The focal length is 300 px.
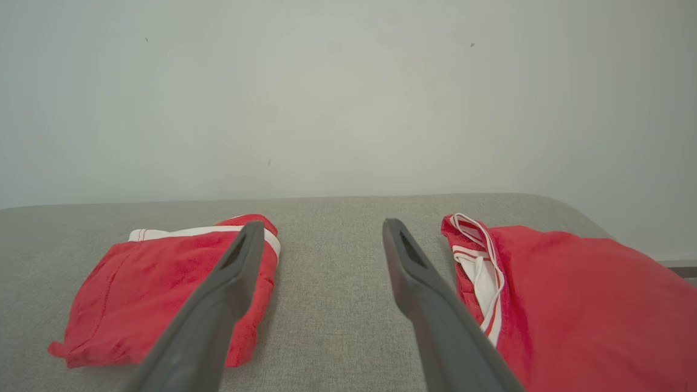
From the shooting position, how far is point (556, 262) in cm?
26.3

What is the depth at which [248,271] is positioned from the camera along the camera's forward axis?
0.277ft

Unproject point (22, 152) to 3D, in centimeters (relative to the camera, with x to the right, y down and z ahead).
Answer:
(-74.3, -10.3, 61.6)

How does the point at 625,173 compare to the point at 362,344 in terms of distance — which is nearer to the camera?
the point at 362,344

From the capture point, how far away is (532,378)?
7.25 inches

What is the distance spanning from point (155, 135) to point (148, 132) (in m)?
0.015

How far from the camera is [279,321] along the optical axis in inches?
9.60

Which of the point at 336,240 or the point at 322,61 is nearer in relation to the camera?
the point at 336,240

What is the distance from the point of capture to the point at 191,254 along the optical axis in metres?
0.252

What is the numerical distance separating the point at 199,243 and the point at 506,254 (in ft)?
0.932

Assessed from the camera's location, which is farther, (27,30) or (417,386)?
(27,30)

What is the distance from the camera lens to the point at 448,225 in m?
0.318

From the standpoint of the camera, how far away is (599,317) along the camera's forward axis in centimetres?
21.9

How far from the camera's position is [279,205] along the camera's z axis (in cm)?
44.3

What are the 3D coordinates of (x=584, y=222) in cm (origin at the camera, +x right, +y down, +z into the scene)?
(32.4, 3.6, 40.9)

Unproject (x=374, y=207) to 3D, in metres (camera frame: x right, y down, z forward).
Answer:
(0.037, 0.017, 0.427)

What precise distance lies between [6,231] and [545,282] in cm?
69.3

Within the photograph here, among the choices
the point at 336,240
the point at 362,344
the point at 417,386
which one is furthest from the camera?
the point at 336,240

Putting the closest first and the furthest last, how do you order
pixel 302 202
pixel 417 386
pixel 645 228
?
pixel 417 386
pixel 302 202
pixel 645 228

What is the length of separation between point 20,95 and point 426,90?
2.688 feet

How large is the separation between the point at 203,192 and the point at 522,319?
644 mm

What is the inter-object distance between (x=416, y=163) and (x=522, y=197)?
20.9cm

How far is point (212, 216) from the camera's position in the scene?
1.345 feet
